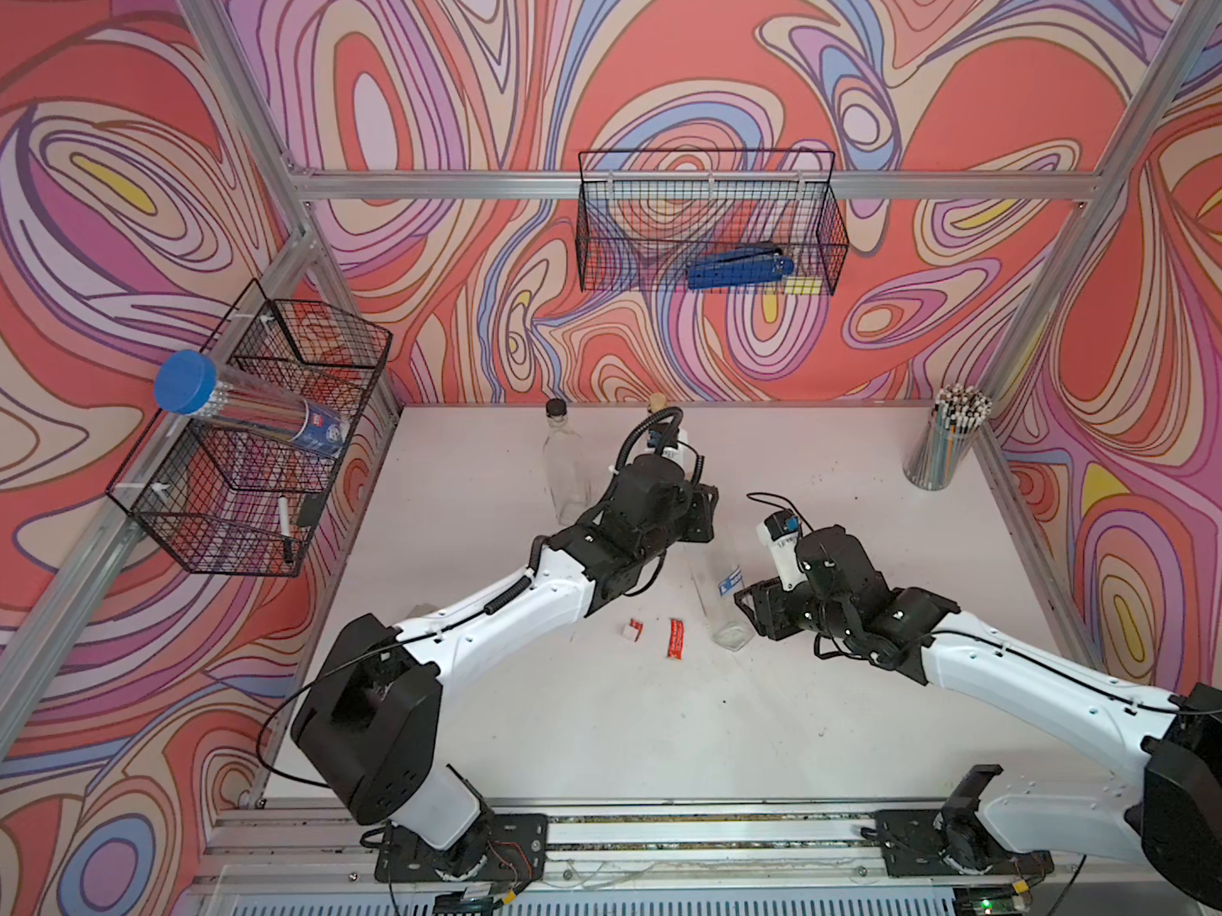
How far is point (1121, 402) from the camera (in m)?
0.89
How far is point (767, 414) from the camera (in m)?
1.26
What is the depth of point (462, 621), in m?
0.49
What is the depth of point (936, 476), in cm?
107.6
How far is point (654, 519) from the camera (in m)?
0.65
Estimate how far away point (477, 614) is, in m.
0.49
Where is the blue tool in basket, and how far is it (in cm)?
(741, 267), 82.9 cm
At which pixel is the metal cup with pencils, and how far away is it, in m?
(959, 409), 0.968 m
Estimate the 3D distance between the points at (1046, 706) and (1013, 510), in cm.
70.1
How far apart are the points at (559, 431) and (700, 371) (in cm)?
41.6
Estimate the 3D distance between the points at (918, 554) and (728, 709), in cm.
41.8
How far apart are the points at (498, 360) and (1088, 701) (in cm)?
103.0
